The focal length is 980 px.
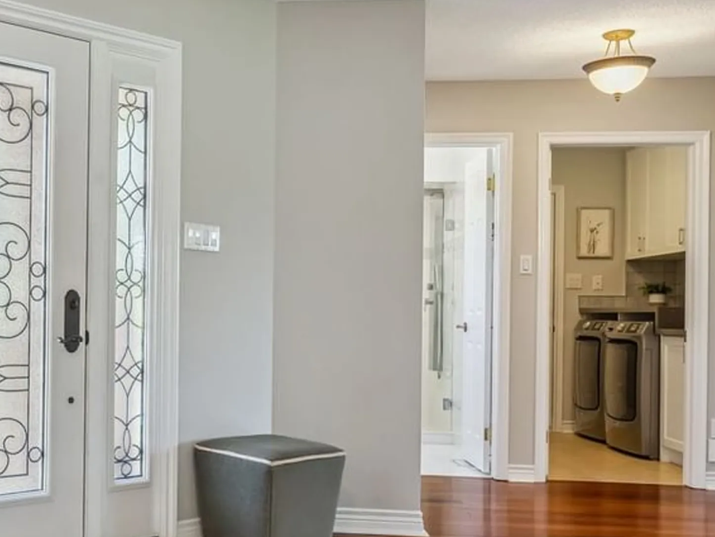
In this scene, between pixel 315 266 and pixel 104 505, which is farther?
pixel 315 266

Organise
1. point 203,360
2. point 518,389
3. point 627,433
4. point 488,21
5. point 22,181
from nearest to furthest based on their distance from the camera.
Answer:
point 22,181 < point 203,360 < point 488,21 < point 518,389 < point 627,433

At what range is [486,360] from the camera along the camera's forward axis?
6.21m

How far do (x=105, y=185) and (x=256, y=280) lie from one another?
940mm

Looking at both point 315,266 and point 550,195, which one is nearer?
point 315,266

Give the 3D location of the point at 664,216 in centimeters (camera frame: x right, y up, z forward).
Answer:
(212, 37, 774)

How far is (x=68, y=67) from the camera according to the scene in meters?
3.61

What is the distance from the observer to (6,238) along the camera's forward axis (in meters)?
3.41

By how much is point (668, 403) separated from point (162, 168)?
4.43 m

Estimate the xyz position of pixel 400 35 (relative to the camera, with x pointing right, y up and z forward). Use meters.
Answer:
(0.17, 1.05, 4.59)

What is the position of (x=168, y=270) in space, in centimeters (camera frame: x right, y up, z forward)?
(-79, -1, 400)

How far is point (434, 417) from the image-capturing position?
7368 millimetres

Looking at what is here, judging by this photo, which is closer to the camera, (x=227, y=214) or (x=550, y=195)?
(x=227, y=214)

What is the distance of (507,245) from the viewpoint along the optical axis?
6.19m

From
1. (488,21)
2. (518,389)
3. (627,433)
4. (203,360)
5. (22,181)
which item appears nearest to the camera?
(22,181)

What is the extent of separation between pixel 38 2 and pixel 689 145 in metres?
4.24

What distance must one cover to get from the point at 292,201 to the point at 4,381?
1.66 m

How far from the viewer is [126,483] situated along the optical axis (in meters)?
3.87

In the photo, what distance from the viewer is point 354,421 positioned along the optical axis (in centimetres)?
457

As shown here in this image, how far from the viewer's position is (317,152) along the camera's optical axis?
4.55 meters

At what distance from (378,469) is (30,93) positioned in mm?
2303

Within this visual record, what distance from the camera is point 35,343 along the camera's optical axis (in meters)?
3.50

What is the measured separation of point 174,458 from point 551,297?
13.8ft
